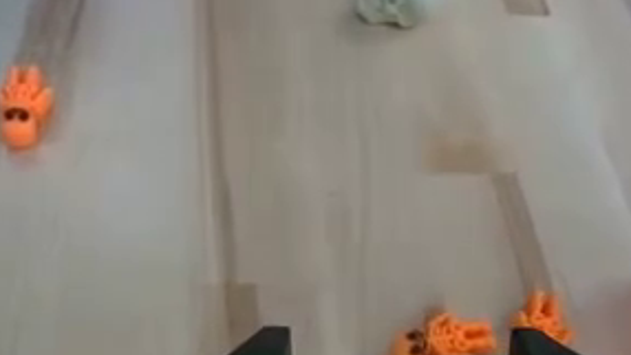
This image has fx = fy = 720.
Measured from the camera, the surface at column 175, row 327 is 0.236 meters away.
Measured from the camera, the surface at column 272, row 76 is 0.312 meters away.
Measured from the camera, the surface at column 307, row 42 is 0.327 meters away.
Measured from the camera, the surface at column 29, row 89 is 0.279 meters away.
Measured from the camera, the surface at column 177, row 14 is 0.329 meters away.
